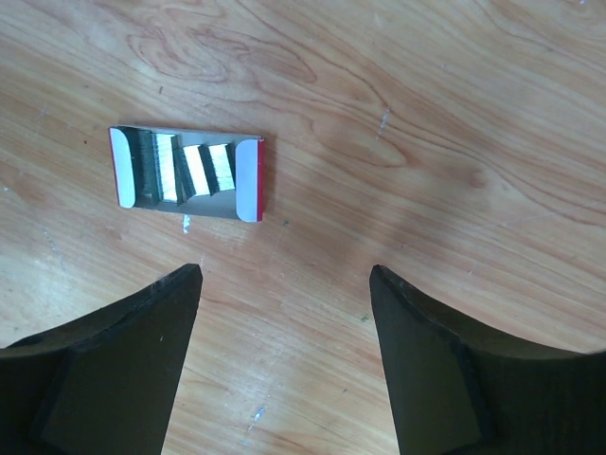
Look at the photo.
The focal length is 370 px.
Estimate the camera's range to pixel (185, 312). 13.1 cm.
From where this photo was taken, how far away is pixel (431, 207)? That's 16.6 cm.
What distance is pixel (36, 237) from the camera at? 20.9 cm from the camera.
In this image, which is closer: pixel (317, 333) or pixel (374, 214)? Pixel (374, 214), I think.
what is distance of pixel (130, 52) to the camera About 15.9 cm from the camera.
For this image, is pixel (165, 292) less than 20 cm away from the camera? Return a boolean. true
